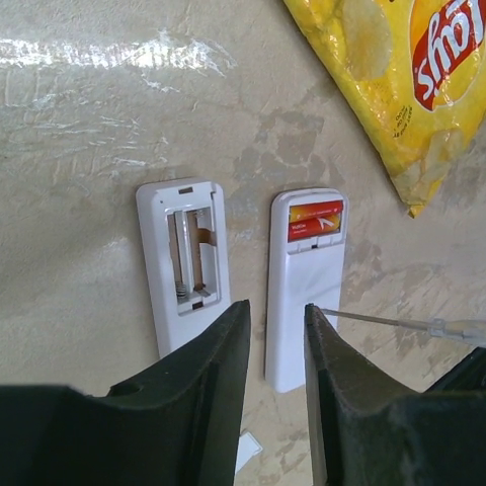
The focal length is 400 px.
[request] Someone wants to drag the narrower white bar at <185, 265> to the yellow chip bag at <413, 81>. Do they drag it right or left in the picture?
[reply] right
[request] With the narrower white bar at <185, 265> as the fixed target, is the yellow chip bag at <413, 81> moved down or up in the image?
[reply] down
